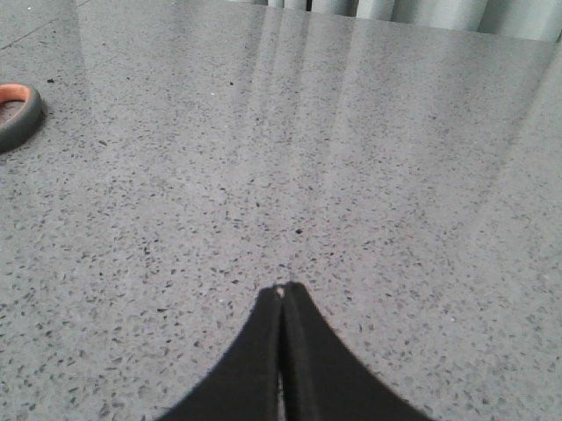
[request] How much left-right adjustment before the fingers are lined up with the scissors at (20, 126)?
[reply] Left 0.144 m.
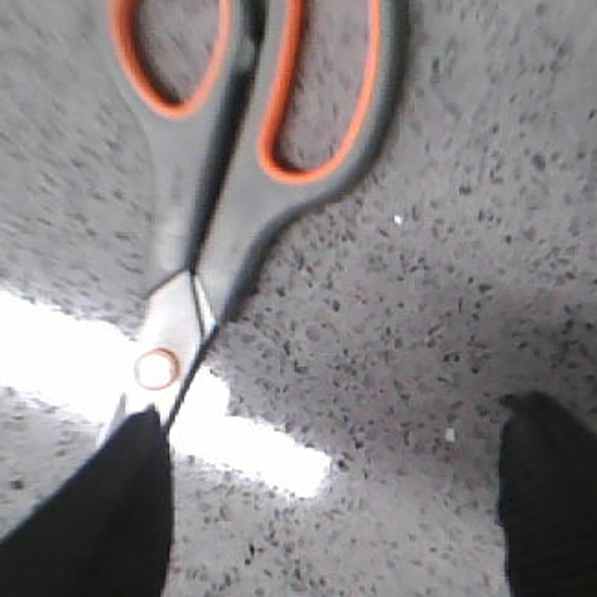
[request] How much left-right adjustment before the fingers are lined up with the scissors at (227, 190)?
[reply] Left 0.028 m.
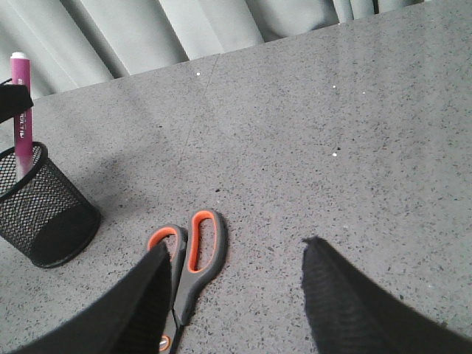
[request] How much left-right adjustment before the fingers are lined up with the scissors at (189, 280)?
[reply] Left 0.039 m.
